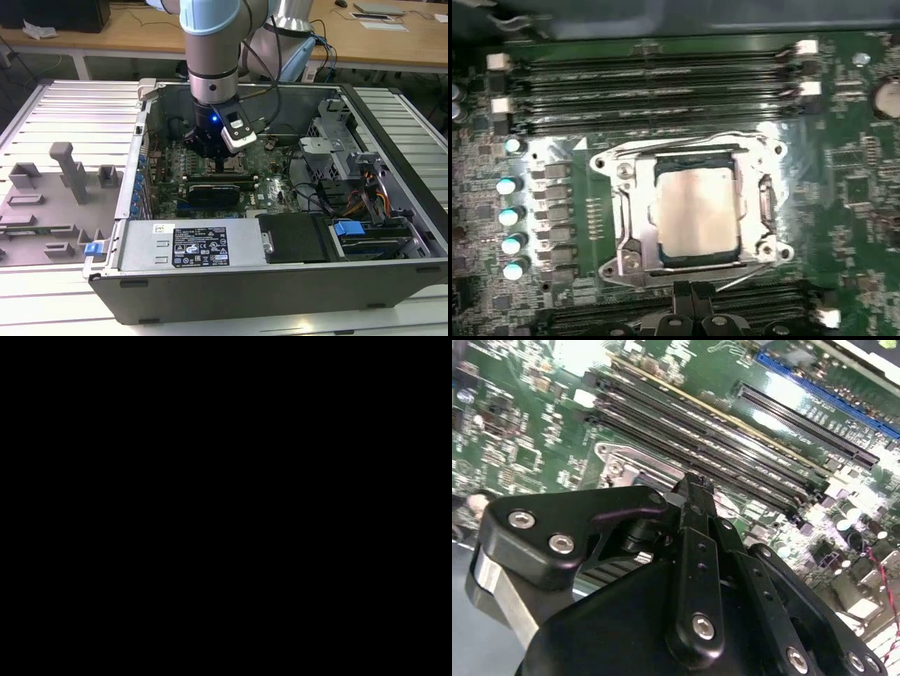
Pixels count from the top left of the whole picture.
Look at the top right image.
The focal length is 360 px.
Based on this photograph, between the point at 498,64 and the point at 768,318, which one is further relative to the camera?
the point at 768,318

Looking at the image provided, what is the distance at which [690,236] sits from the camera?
0.584ft

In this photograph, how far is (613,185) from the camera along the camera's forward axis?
0.18m

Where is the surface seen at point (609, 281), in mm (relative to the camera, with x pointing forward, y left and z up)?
(181, 34, -58)

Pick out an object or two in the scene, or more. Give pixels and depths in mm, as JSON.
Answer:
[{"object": "motherboard", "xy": [884, 210], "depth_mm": 199}, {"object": "cpu cover", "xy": [645, 210], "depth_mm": 176}]

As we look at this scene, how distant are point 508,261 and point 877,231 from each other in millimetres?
198

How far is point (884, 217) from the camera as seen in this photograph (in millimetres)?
194

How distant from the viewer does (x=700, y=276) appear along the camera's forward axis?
185 mm

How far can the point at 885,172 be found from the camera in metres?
0.20

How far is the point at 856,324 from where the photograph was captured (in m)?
0.20

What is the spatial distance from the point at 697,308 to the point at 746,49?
13.0cm

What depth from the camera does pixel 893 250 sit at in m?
0.20

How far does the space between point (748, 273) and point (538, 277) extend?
108 mm

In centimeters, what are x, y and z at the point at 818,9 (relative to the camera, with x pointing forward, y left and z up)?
(16.7, -6.8, 7.6)

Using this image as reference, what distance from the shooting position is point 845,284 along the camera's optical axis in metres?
0.20

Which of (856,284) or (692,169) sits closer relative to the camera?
(692,169)

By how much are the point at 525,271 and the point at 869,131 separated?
19.7 centimetres

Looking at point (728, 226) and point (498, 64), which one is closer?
point (498, 64)
